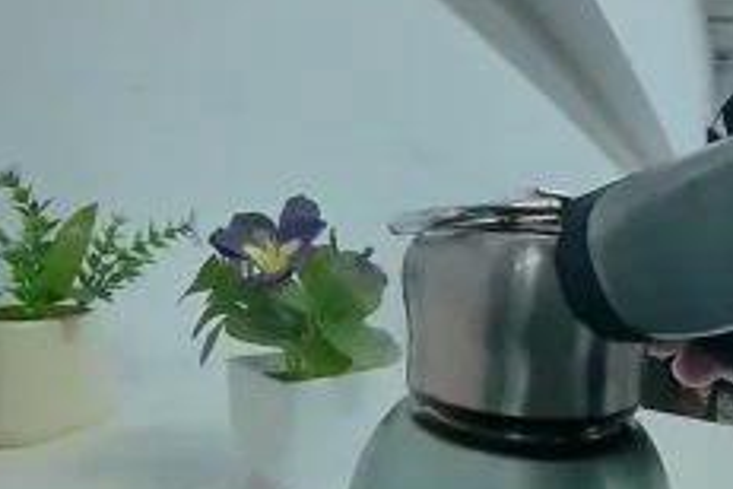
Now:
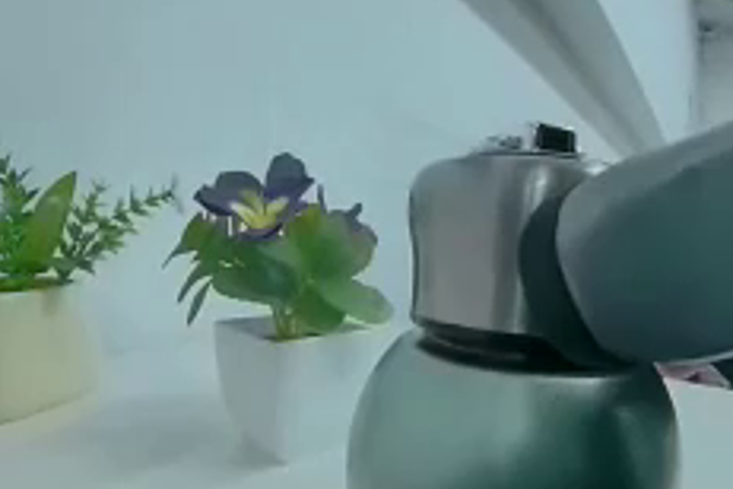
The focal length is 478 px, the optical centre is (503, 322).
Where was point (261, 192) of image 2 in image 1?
[274, 234]
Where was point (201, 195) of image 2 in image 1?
[216, 238]
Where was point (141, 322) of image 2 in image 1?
[157, 351]
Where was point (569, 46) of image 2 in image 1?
[584, 75]
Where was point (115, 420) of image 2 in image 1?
[129, 449]
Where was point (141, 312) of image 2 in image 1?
[157, 342]
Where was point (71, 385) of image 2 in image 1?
[87, 412]
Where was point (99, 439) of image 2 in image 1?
[113, 468]
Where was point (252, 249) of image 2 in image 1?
[264, 293]
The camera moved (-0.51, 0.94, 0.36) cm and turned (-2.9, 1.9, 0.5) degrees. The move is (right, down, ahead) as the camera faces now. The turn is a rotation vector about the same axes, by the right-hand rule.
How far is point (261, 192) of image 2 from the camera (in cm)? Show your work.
In image 1: (274, 234)
Lens distortion: too large to triangulate
Depth by eye: about 21.5 cm
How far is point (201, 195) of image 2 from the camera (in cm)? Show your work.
In image 1: (216, 238)
Lens distortion: too large to triangulate
Depth by eye: about 18.8 cm
